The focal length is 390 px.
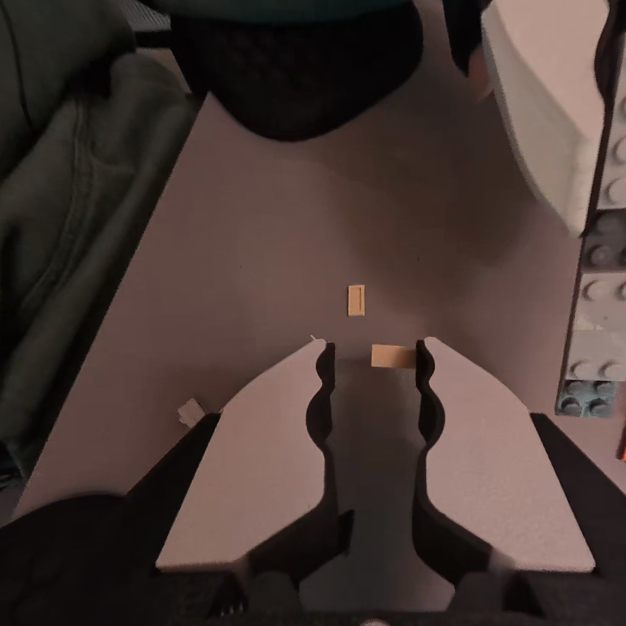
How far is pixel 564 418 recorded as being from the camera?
147mm

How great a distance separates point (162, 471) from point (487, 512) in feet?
0.208

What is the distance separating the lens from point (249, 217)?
23.8 centimetres

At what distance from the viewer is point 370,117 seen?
0.247 m

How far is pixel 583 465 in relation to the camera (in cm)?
6.8

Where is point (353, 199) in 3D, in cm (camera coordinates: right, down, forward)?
(2.5, -6.0, 22.5)

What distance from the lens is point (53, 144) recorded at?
22.7 centimetres

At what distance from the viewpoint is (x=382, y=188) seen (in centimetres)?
22.3

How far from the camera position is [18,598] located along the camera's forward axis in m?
0.160

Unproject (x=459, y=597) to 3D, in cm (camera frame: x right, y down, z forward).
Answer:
(2.1, 4.1, 4.9)

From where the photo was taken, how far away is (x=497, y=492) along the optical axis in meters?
0.065

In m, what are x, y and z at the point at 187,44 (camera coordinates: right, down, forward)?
(-0.073, -0.166, 0.296)

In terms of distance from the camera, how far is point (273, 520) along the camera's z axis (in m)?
0.066

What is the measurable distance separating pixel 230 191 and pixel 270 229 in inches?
1.51
